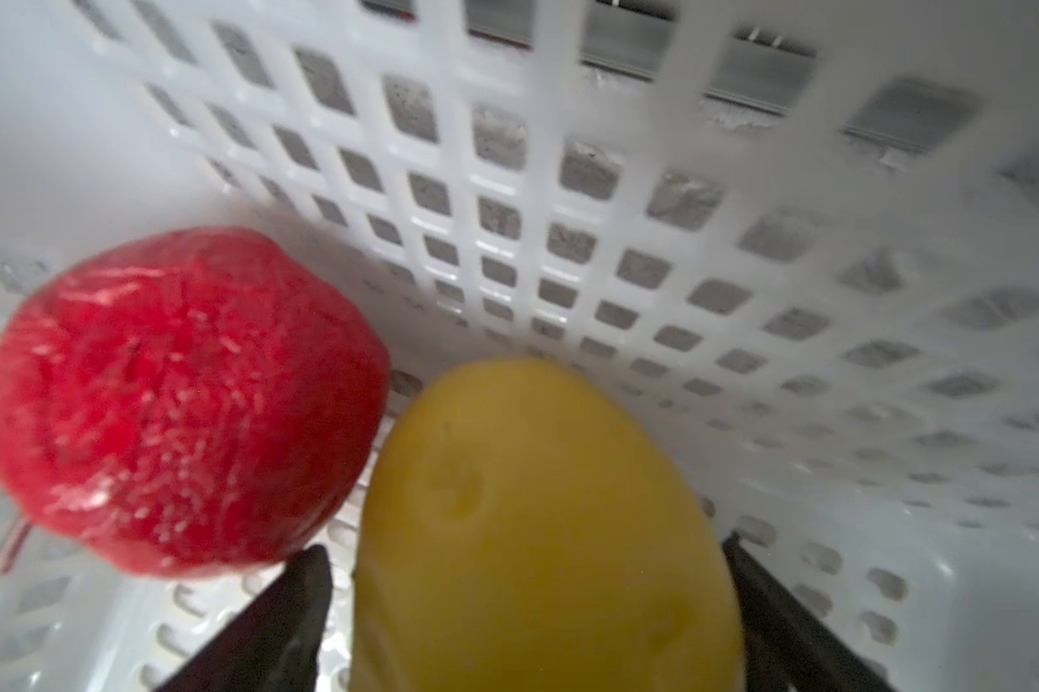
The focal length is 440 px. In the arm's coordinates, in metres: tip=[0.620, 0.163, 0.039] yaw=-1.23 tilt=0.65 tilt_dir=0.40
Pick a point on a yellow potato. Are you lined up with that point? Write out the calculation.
Yellow potato: pixel (546, 590)
Going straight down, the gripper lands at: (517, 569)
Gap right in the picture ≈ 0.006 m
Gap up in the picture ≈ 0.010 m, ignoring height (the point only appears below the landing spot because of the viewpoint)
Picture right, in the arm's axes = (cos(yaw), sin(yaw)) = (cos(-1.23), sin(-1.23)) = (0.334, -0.942)
Picture up, in the arm's axes = (-sin(yaw), cos(yaw)) = (0.942, 0.334)
Move = gap right * picture right + gap up * picture up = 0.006 * (0.334, -0.942) + 0.010 * (0.942, 0.334) = (0.011, -0.002) m
Goal = tip + move = (0.620, 0.163) + (0.011, -0.002) = (0.631, 0.161) m
Length of the move = sqrt(0.011^2 + (-0.002)^2) = 0.011 m
Lined up (within 0.02 m)? 0.011 < 0.02, so yes
